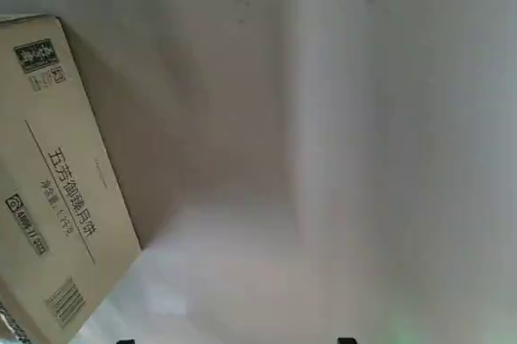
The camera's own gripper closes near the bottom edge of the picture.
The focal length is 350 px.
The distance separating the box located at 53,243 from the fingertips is 34.5 cm.
